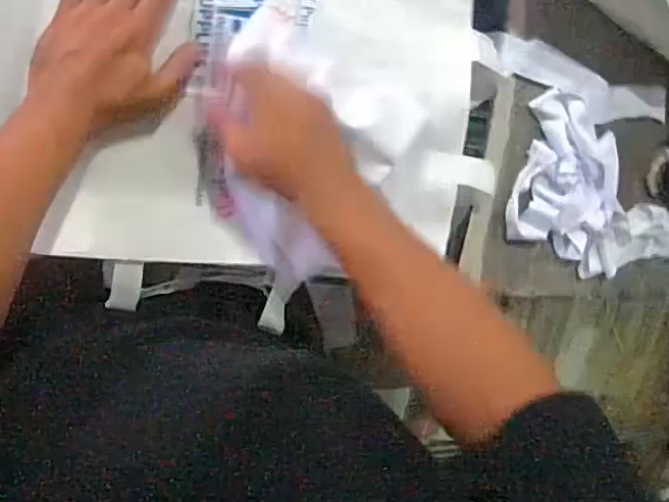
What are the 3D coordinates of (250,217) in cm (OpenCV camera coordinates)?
(-6.7, -2.7, 50.1)

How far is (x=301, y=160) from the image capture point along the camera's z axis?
0.412m

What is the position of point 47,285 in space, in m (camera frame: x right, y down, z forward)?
(-0.250, 0.037, 0.514)

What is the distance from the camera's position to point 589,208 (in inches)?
24.84

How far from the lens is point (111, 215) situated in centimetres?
46.6

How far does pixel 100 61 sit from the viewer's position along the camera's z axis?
0.410 metres

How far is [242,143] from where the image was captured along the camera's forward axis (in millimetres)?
421

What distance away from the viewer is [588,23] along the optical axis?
23.09 inches

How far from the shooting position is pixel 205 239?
505 mm

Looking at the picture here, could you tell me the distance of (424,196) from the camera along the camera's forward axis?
21.65 inches

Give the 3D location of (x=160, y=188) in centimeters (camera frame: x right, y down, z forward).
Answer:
(-13.7, -4.8, 48.1)

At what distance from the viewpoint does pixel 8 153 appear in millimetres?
339
